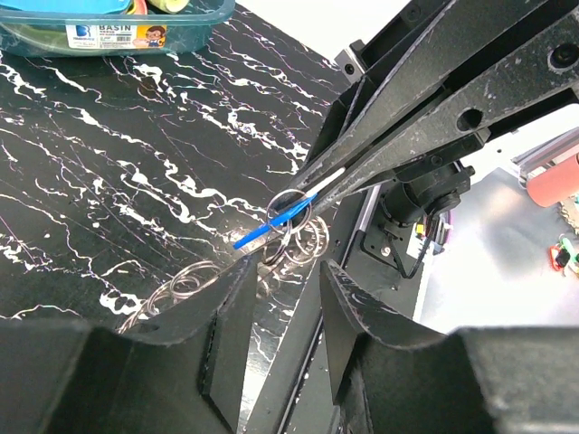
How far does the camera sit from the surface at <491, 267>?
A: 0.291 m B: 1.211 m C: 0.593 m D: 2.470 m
C
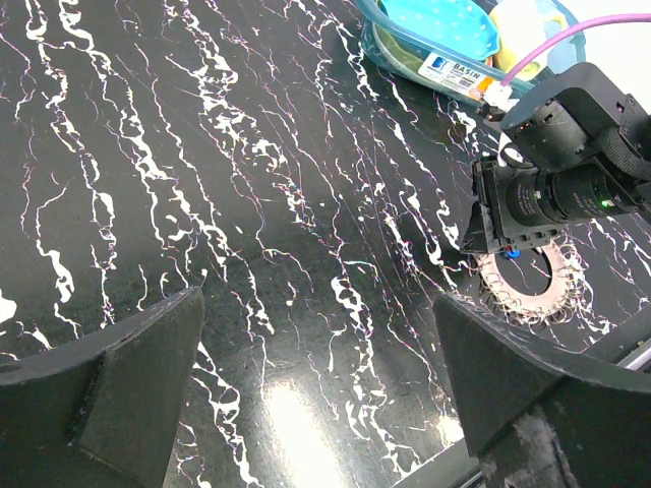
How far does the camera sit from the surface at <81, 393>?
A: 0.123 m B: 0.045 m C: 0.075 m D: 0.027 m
C
